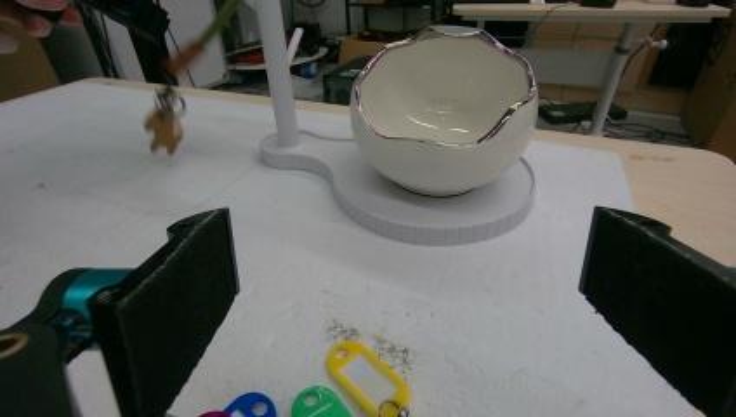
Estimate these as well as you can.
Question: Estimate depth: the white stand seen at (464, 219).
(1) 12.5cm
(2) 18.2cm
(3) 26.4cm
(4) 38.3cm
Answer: (3)

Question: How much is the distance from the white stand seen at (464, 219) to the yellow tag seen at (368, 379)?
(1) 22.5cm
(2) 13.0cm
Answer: (2)

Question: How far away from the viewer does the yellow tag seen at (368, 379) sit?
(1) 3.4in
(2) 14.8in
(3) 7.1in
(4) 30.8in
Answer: (3)

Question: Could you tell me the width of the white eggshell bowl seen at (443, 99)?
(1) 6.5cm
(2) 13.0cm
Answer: (2)

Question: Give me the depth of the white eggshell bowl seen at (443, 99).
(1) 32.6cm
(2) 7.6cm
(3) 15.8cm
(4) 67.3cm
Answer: (1)

